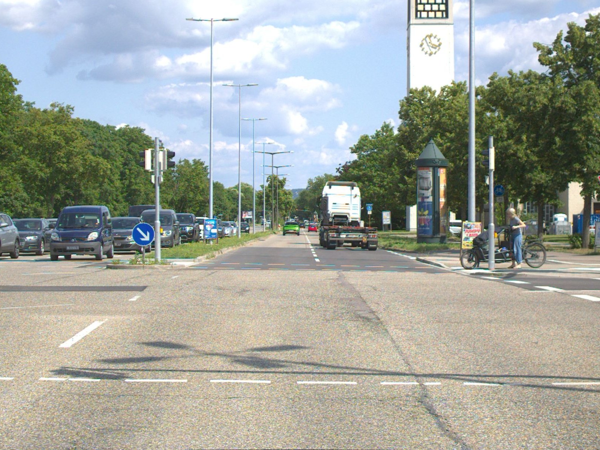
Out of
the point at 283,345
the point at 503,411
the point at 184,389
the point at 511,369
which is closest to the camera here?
the point at 503,411

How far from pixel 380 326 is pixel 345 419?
6.36 meters

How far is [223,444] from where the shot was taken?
318 inches

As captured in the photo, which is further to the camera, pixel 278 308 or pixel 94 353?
pixel 278 308

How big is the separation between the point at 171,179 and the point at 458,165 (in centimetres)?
4121

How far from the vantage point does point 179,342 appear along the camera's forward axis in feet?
44.0

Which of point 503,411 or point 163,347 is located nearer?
point 503,411

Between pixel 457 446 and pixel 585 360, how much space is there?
461 centimetres

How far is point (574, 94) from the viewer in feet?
176

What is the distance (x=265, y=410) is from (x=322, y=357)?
3.23 metres

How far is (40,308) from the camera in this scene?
57.2 feet

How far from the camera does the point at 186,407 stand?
9.41 metres

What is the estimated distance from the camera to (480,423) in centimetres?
889

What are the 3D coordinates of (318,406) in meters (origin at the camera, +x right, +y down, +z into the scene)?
(0.13, 1.32, 9.46)

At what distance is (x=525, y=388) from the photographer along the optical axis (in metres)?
10.6

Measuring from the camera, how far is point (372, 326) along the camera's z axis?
15.4m

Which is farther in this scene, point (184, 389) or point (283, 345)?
point (283, 345)

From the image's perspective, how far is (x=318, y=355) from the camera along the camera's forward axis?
12593 mm

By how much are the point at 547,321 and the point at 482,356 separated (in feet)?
12.2

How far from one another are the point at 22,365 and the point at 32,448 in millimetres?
3770

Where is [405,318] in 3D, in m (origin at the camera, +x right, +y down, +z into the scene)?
(1.33, 1.17, 16.26)

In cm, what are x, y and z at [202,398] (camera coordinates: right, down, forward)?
(-74, 132, 982)

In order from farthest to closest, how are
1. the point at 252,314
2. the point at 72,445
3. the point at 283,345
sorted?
1. the point at 252,314
2. the point at 283,345
3. the point at 72,445
